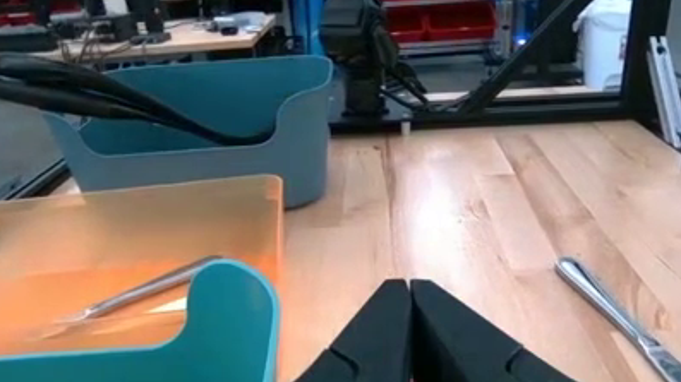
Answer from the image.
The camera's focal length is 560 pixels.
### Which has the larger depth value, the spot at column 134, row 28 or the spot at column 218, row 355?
spot at column 134, row 28

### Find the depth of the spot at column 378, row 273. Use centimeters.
44.6

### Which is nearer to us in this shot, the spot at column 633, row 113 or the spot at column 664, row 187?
spot at column 664, row 187

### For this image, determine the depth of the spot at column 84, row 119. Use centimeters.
57.8

